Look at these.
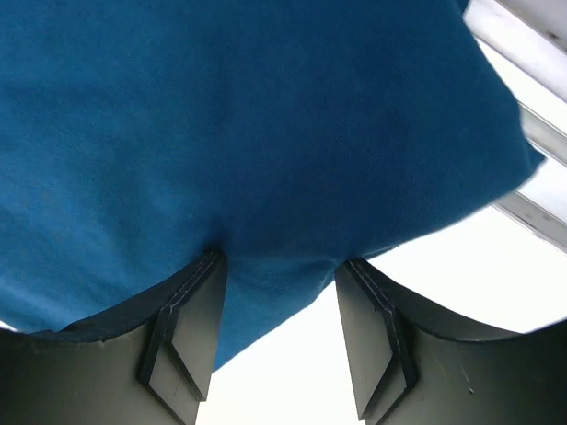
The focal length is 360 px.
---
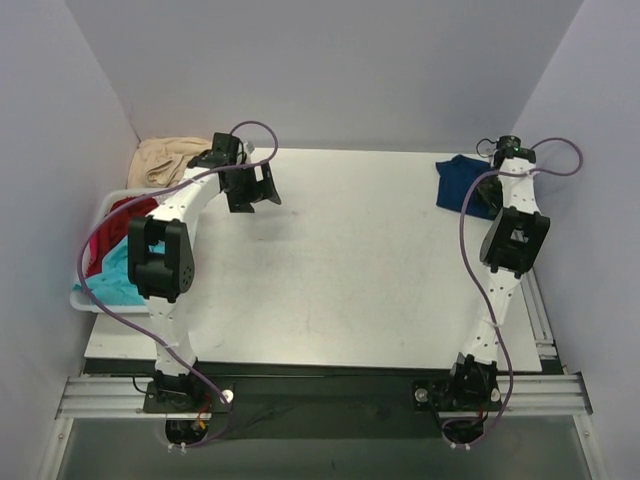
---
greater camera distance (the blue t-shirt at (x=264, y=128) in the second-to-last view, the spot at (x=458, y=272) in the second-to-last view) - The spot at (x=458, y=272) in the second-to-last view.
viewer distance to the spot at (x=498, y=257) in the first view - 6 inches.
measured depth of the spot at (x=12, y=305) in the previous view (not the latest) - 7 inches.
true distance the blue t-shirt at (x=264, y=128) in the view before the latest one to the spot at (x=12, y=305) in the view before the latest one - 6 inches.
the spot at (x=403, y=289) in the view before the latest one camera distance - 4 inches.
